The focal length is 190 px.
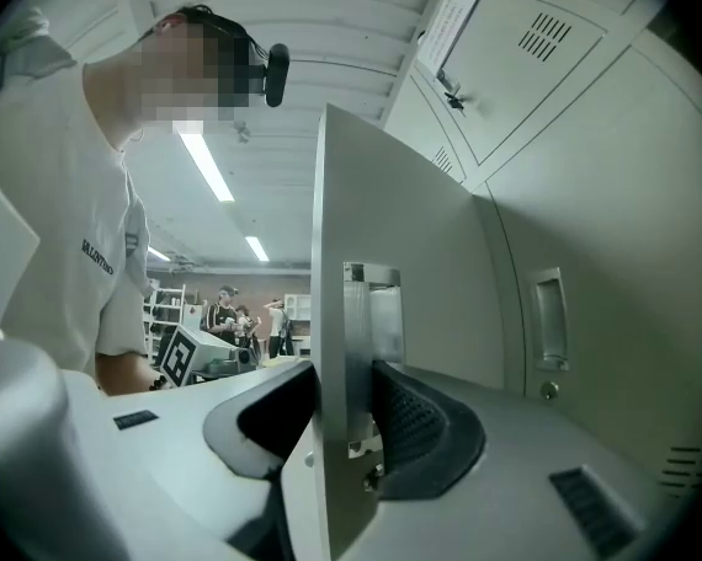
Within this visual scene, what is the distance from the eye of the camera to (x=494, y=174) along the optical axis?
0.665 feet

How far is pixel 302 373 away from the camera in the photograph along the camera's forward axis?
85mm

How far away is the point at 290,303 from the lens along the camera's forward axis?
465.4cm

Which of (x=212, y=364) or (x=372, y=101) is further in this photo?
(x=372, y=101)

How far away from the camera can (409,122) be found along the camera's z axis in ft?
1.310

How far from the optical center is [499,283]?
0.211 m

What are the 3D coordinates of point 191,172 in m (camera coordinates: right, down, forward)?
(-1.937, -1.302, 1.618)

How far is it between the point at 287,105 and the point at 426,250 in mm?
1860

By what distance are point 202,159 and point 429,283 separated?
1919 millimetres

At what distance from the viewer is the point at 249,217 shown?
107.60 inches

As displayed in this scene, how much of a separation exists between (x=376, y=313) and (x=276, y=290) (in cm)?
492.2

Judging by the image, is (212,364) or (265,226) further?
(265,226)

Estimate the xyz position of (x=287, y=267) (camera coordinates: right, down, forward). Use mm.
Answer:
(-1633, -327, 4634)

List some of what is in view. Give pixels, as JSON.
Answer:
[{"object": "latch plate", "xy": [370, 315]}]

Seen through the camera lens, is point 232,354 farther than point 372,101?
No

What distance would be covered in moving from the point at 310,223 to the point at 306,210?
0.384 m

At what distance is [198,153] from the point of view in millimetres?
1048

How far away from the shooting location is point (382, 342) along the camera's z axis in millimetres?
108
